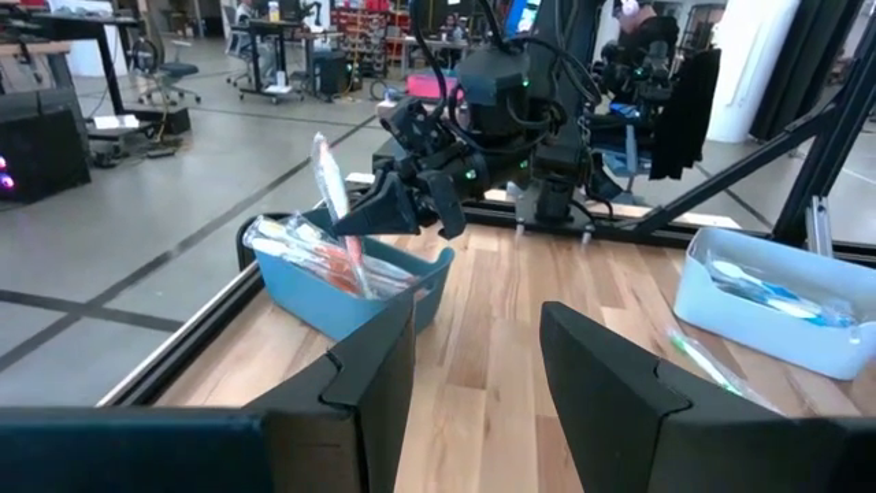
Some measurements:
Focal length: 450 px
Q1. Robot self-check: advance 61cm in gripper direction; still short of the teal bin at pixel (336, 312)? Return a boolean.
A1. False

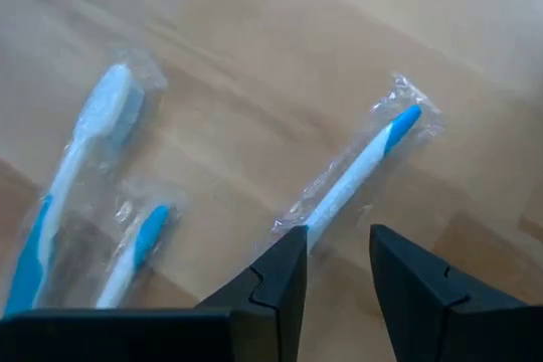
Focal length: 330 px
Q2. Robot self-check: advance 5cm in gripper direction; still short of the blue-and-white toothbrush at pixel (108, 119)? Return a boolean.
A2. False

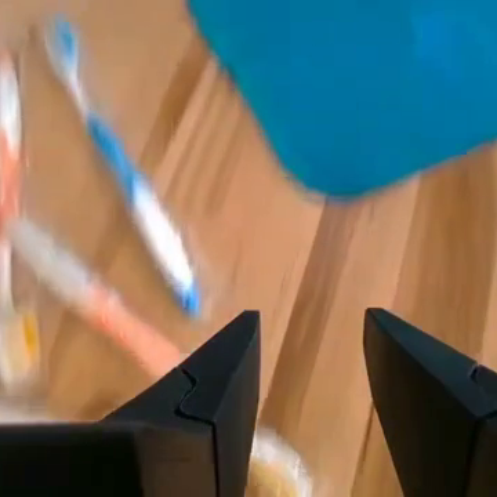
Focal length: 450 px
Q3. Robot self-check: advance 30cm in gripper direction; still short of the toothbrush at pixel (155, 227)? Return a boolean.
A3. False

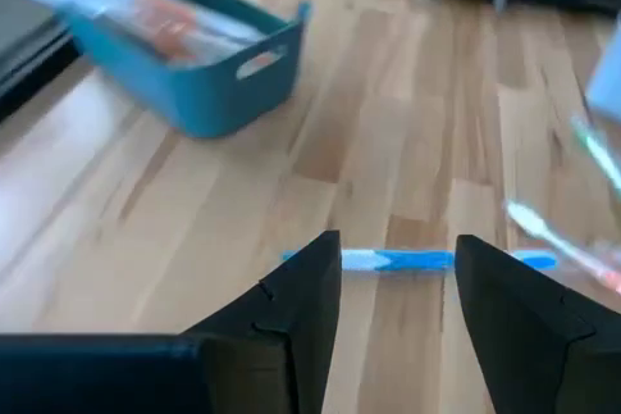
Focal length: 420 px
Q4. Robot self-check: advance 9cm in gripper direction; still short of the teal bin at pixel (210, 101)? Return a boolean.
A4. True

